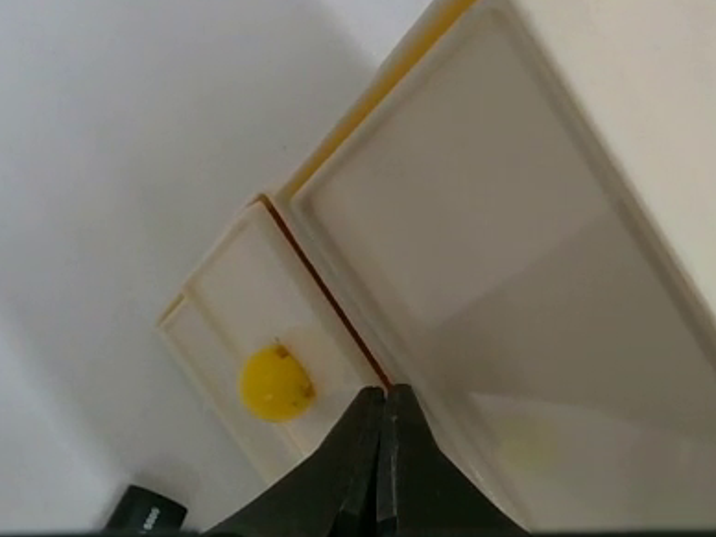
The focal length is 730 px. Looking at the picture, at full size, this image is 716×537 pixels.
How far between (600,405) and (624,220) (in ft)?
0.11

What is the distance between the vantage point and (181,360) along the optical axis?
0.932ft

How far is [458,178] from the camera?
0.341 ft

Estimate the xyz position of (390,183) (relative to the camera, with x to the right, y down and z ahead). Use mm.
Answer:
(5, -14, 119)

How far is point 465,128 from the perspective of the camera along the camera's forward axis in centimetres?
9.7

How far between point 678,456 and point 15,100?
27.7 cm

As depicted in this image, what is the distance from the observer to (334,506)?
85 mm

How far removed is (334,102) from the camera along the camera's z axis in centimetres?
34.9

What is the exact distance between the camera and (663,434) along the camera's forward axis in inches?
3.91

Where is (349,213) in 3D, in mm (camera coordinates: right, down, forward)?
(-1, -10, 133)

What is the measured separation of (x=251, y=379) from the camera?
0.19 metres

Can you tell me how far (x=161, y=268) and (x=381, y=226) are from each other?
0.19 meters

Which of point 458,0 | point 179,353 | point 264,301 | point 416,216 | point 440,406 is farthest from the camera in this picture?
point 179,353

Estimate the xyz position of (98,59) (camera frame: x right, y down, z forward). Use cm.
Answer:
(-10.5, -8.5, 30.9)

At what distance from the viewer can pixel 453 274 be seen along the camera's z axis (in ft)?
0.39

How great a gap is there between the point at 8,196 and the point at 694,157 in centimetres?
26.0

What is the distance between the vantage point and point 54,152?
29.3 centimetres

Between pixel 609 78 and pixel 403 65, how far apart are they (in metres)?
0.03

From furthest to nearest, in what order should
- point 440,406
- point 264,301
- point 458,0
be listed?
point 264,301, point 440,406, point 458,0

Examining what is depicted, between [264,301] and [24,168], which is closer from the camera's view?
[264,301]

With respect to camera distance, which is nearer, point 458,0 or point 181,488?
point 458,0

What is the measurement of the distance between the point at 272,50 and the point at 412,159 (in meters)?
0.25
